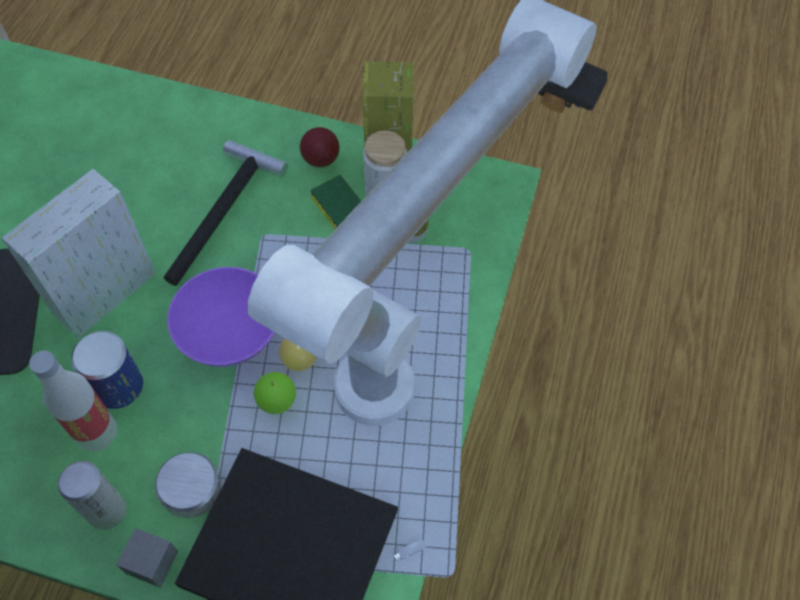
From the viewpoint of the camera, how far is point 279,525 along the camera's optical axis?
1.23 metres

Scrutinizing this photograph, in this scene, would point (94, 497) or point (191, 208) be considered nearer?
point (94, 497)

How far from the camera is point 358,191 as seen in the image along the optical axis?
1.53 meters

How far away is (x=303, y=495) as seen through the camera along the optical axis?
1248mm

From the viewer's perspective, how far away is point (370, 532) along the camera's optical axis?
1.22 meters

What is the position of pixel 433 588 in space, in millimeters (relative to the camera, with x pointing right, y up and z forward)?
(75, -643, 2054)

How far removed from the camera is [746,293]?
243.1cm

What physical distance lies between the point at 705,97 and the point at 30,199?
201.9 centimetres

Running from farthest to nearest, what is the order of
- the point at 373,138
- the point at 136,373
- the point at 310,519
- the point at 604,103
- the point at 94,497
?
the point at 604,103, the point at 373,138, the point at 136,373, the point at 310,519, the point at 94,497

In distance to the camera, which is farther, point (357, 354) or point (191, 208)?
point (191, 208)

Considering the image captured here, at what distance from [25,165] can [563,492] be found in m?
1.36

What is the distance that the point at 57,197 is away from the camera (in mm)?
1255

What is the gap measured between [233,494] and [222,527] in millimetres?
46

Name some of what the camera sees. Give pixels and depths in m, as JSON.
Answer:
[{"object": "can", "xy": [187, 484], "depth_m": 1.242}, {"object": "bowl", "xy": [217, 318], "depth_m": 1.403}]

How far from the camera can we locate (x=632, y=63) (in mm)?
2833

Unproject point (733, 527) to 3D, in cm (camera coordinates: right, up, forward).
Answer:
(76.9, -52.4, 212.4)

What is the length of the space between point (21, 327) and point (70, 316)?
10.3 centimetres

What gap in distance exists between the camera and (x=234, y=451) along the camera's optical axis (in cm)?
130.2
